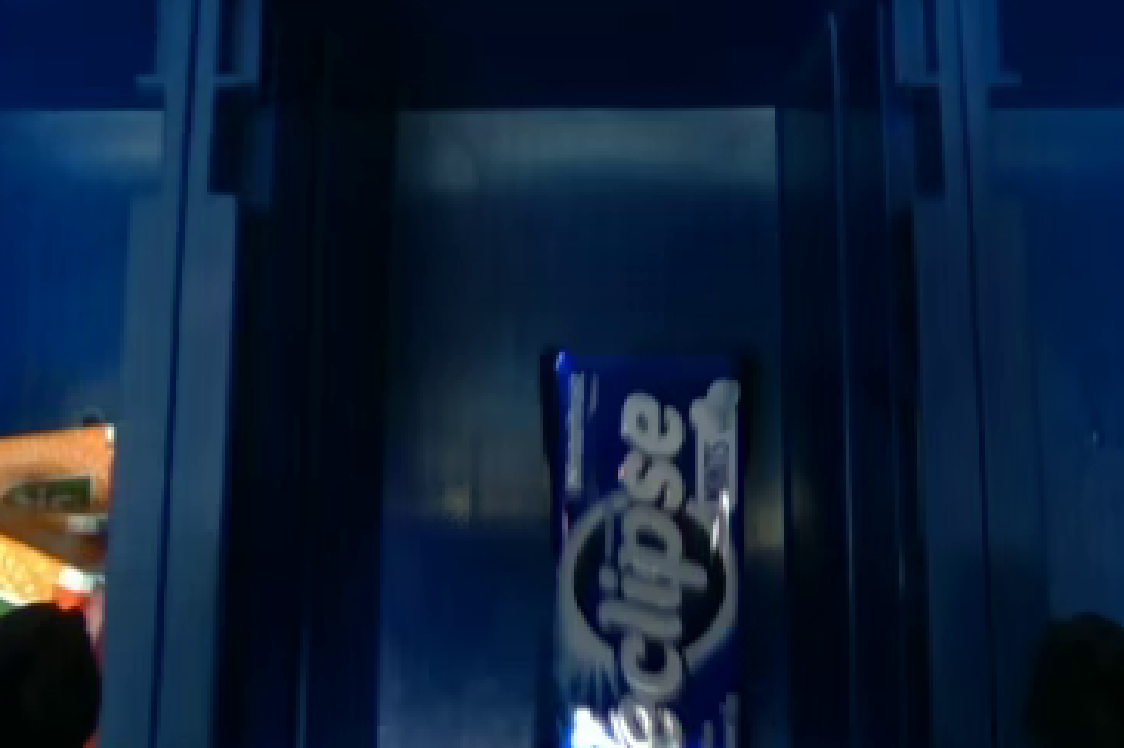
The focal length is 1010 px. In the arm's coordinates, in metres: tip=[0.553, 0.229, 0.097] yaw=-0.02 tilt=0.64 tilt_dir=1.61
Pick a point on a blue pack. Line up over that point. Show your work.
Blue pack: pixel (650, 570)
Going straight down, the gripper lands at: (594, 542)
Error right in the image ~ 0.010 m
Error up in the image ~ -0.005 m
Image right, in the arm's axes = (cos(yaw), sin(yaw)) = (cos(-0.02), sin(-0.02)) = (1.000, -0.020)
Image up, in the arm's axes = (-sin(yaw), cos(yaw)) = (0.020, 1.000)
Move = error right * image right + error up * image up = 0.010 * (1.000, -0.020) + (-0.005) * (0.020, 1.000) = (0.010, -0.005) m
Goal = tip + move = (0.553, 0.229) + (0.010, -0.005) = (0.563, 0.224) m
Length of the move = sqrt(0.010**2 + (-0.005)**2) = 0.011 m
Lined up before the move (within 0.02 m)? 0.011 < 0.02, so yes
